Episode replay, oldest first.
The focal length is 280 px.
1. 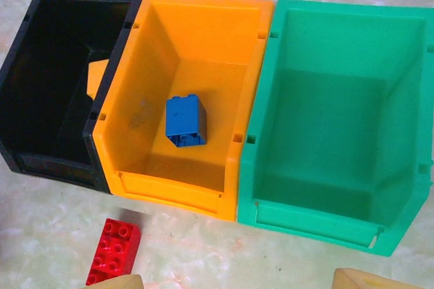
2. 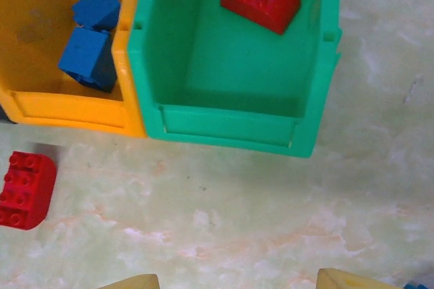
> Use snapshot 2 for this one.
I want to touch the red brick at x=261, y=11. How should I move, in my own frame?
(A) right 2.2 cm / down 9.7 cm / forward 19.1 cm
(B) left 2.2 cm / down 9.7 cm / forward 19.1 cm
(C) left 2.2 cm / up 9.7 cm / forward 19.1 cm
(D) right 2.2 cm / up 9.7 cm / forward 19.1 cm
(D)
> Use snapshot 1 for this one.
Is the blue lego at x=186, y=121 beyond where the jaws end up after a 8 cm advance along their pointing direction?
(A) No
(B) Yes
(B)
